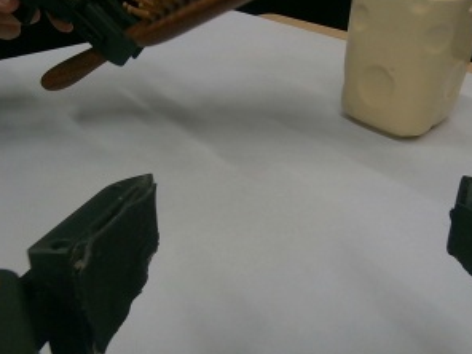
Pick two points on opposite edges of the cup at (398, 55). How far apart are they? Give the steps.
Actual span ≈ 9.7 cm
Edge pixels: (347, 50), (469, 62)
Span in pixels = √((469 - 347)² + (62 - 50)²) = 123 px
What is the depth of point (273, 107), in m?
0.342
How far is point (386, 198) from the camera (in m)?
0.234
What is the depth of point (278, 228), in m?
0.214
